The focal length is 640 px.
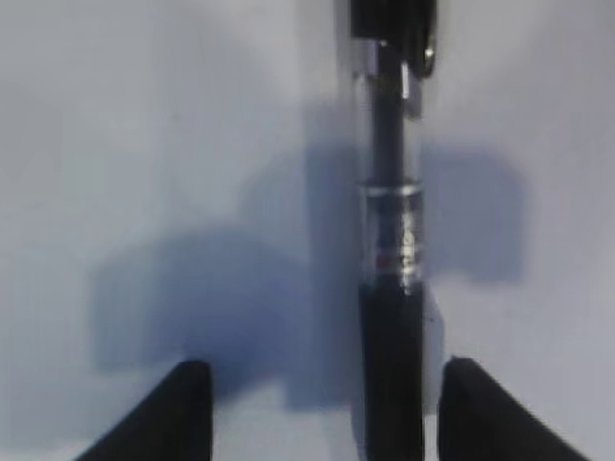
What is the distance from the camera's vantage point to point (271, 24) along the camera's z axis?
10.4 centimetres

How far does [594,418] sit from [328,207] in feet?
0.238

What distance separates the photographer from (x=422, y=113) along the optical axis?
11.1 centimetres

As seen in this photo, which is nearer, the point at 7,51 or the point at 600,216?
the point at 7,51

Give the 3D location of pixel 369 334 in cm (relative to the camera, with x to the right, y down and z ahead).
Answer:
(1.1, 1.9, 11.5)

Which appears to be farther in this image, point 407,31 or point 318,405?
point 318,405

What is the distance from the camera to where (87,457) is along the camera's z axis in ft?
0.279

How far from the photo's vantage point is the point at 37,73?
0.101 meters

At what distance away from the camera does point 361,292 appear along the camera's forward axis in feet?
0.377

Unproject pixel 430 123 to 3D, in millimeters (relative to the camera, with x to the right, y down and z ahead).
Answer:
(21, -19, 112)

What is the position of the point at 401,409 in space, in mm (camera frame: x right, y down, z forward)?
(17, 33, 117)

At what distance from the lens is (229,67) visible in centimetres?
10.5

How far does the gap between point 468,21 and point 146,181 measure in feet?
0.197

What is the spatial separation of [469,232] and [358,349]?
0.030 metres

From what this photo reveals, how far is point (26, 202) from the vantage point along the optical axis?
0.345 feet

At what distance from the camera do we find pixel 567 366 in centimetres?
12.8

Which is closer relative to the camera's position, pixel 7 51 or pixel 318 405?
pixel 7 51

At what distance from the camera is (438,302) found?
0.396 ft

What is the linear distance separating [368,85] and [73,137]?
48 mm

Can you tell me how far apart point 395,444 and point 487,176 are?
0.052 meters

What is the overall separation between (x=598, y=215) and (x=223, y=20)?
7.7cm
